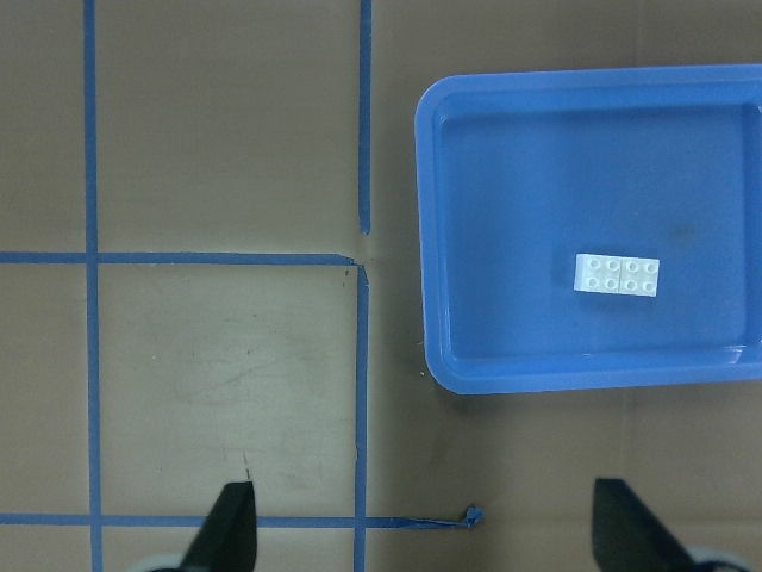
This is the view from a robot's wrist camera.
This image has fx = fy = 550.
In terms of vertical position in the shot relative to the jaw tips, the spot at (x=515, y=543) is further down.
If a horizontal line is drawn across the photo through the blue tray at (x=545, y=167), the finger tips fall below it.
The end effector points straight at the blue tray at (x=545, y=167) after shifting 128 millimetres to the right and 126 millimetres up.
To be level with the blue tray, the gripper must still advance 348 millimetres.
